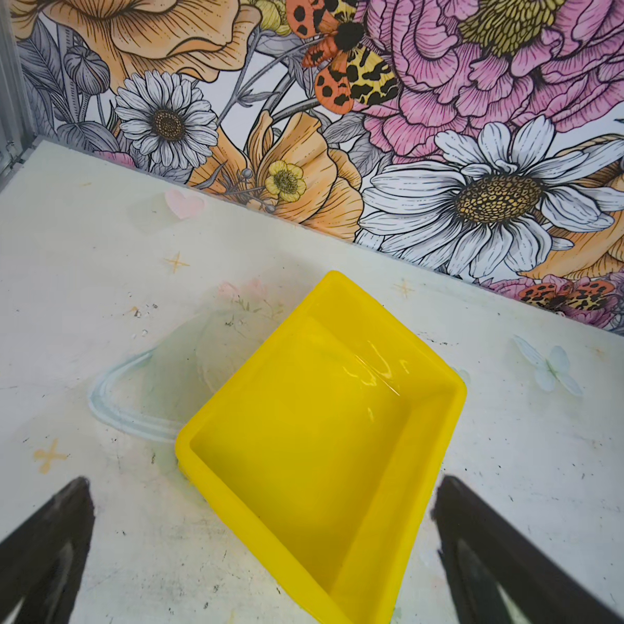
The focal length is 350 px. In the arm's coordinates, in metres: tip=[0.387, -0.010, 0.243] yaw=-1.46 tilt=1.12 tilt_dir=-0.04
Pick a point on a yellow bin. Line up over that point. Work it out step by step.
Yellow bin: at (311, 451)
Spot straight below the gripper: (174, 552)
Offset right in the picture: about 0.121 m
Offset up in the picture: about 0.078 m
Picture right, in the arm's axes = (cos(yaw), sin(yaw)) = (cos(-1.46), sin(-1.46)) = (0.111, -0.994)
Picture up, in the arm's axes = (-sin(yaw), cos(yaw)) = (0.994, 0.111)
Move = offset right * picture right + offset up * picture up = 0.121 * (0.111, -0.994) + 0.078 * (0.994, 0.111) = (0.091, -0.112) m
New position = tip + move = (0.387, -0.010) + (0.091, -0.112) = (0.478, -0.122) m
Distance to move = sqrt(0.091^2 + (-0.112)^2) = 0.144 m
Lined up before the move (within 0.02 m)? 0.144 >= 0.02, so no
